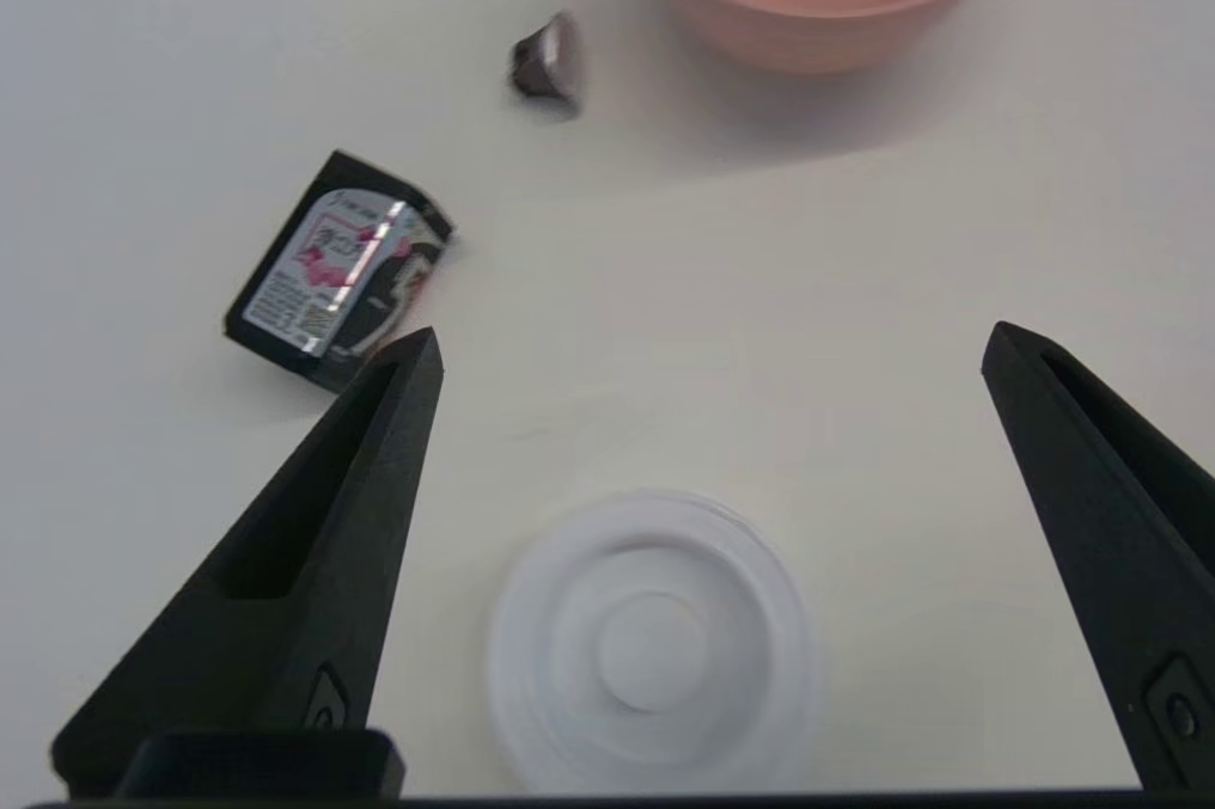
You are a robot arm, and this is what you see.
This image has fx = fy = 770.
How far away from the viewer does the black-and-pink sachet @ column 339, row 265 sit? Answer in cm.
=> Close to 27.3 cm.
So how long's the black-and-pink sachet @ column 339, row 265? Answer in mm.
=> Maybe 79 mm.
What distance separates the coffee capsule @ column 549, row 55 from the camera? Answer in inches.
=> The coffee capsule @ column 549, row 55 sits about 12.2 in away.
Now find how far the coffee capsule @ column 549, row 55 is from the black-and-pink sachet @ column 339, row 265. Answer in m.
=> Straight line: 0.120 m.
